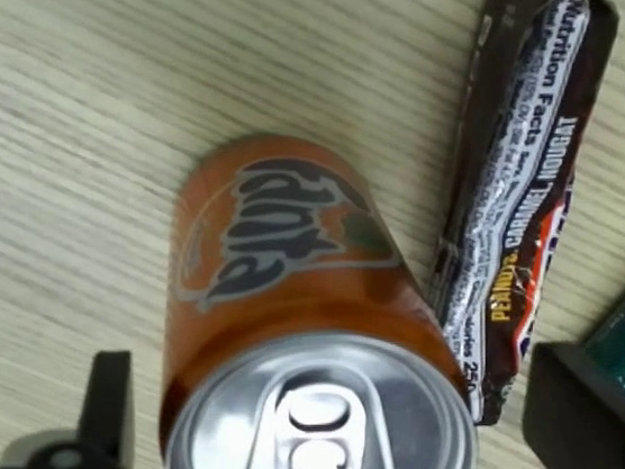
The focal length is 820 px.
Q: Estimate depth: the spot at (242, 144). Tell me briefly.
A: The depth is 8.7 in.
Q: What distance separates the dark candy bar at (521, 179) from the camera? Tell me briefly.
A: 8.4 in.
Q: For the orange Fanta can at (284, 235) and the spot at (438, 209), whose distance to the camera is larger? Tell me briefly.
A: The more distant is the spot at (438, 209).
Q: How far is the spot at (569, 182) from me, looking through this camera? Tell me briefly.
A: I'd say 8.7 in.
